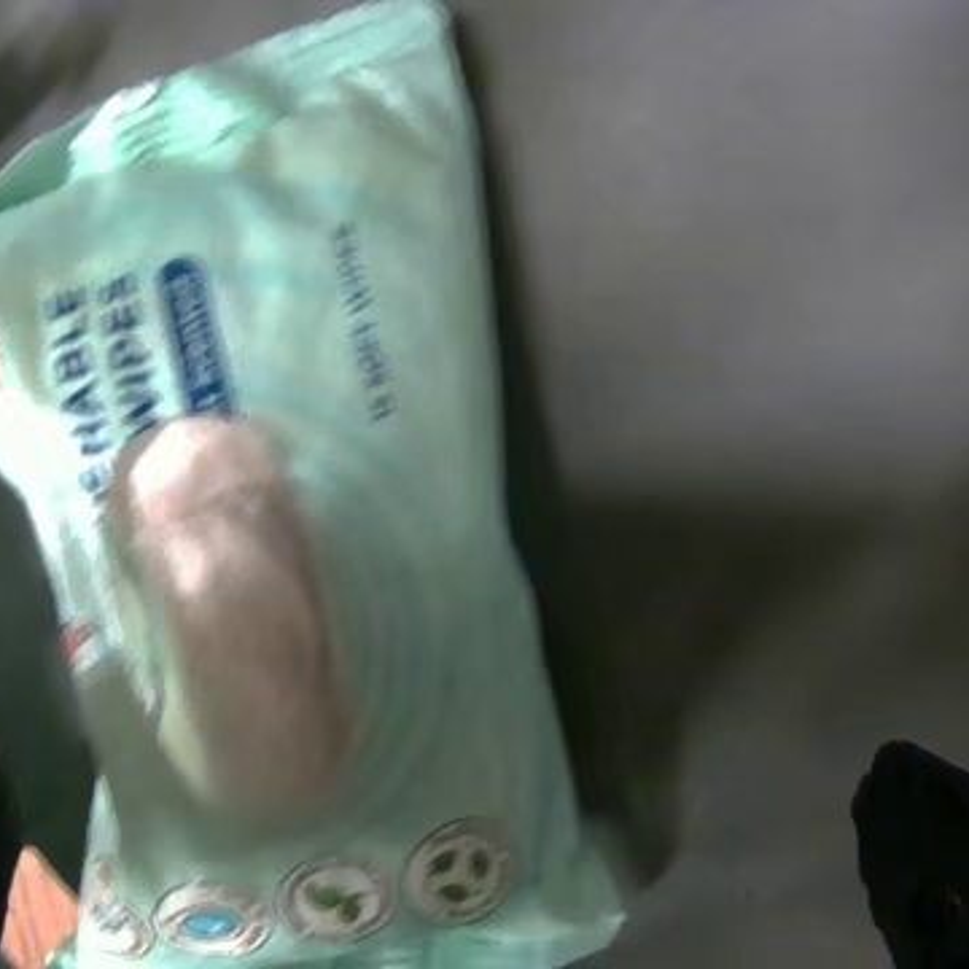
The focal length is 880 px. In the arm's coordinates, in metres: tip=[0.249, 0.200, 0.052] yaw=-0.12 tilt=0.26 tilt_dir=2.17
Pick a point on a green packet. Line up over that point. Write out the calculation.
Green packet: pixel (187, 310)
Going straight down, the gripper lands at: (425, 776)
Offset right in the image ≈ -0.027 m
Offset up in the image ≈ 0.051 m
Image right, in the arm's axes = (cos(yaw), sin(yaw)) = (cos(-0.12), sin(-0.12)) = (0.993, -0.120)
Image up, in the arm's axes = (-sin(yaw), cos(yaw)) = (0.120, 0.993)
Move = offset right × image right + offset up × image up = -0.027 × (0.993, -0.120) + 0.051 × (0.120, 0.993) = (-0.021, 0.054) m
Target = tip + move = (0.249, 0.200) + (-0.021, 0.054) = (0.228, 0.254) m
Length of the move = √((-0.021)² + 0.054²) = 0.058 m
Already lined up (within 0.02 m)? 0.058 ≥ 0.02, so no
